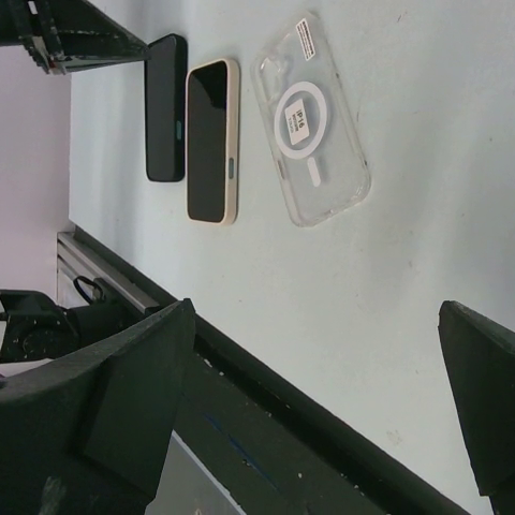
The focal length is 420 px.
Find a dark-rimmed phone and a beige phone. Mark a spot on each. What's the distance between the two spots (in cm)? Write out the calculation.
Dark-rimmed phone: pixel (166, 107), depth ~ 44.2 cm
Beige phone: pixel (210, 141), depth ~ 39.2 cm
Difference in the image plane ~ 7.8 cm
Depth difference = 44.2 - 39.2 = 5.0 cm
Straight-line distance = sqrt(difference in the image plane**2 + depth difference**2) = sqrt(7.8**2 + 5.0**2) = 9.3 cm
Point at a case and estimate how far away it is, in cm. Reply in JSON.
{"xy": [310, 122], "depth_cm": 30.7}
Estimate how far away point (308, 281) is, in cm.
33.4
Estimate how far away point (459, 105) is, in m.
0.238
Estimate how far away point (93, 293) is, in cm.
63.0
